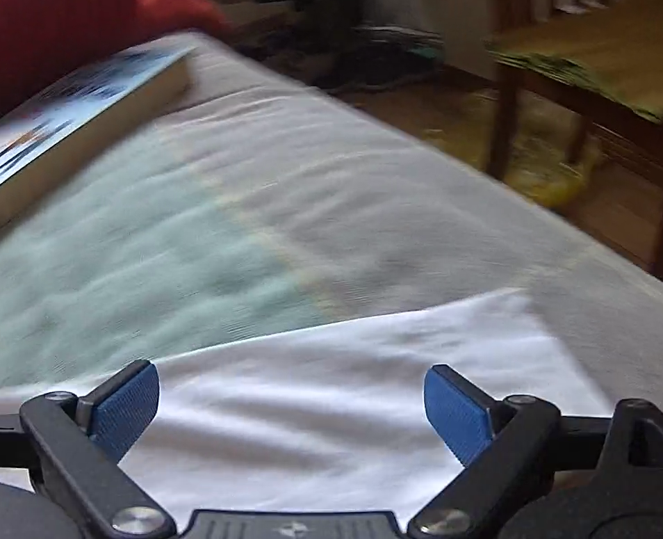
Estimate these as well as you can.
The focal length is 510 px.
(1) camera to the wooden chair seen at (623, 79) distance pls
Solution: about 54.3 cm
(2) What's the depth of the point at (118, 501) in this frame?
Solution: about 6.1 cm
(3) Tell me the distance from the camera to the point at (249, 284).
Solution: about 22.3 cm
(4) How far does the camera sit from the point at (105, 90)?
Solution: about 40.1 cm
